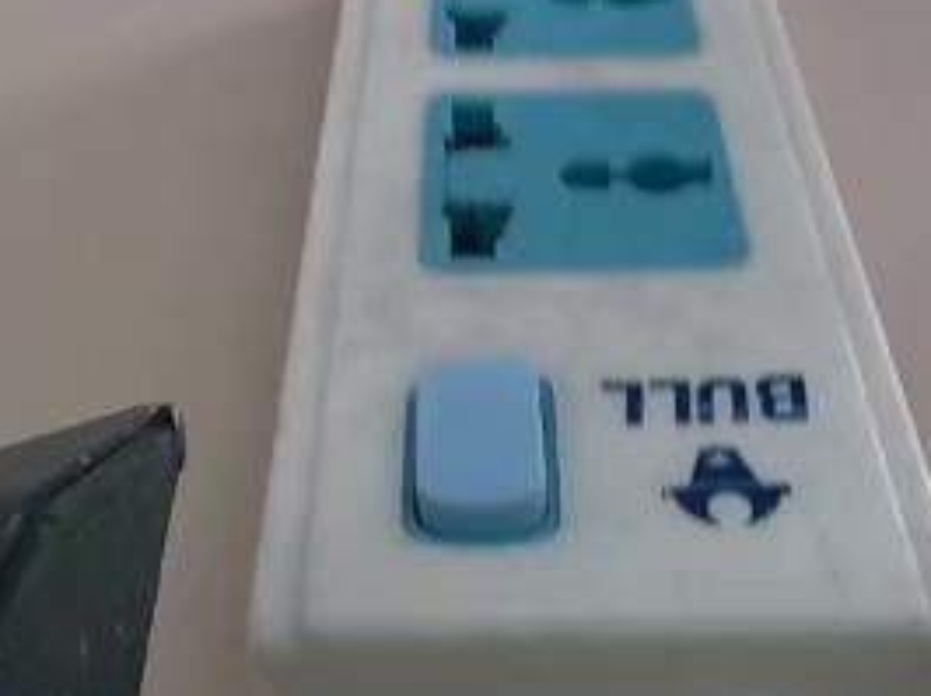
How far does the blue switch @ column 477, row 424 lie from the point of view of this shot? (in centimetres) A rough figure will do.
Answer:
12 cm
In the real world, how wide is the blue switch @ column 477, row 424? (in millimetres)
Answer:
12 mm
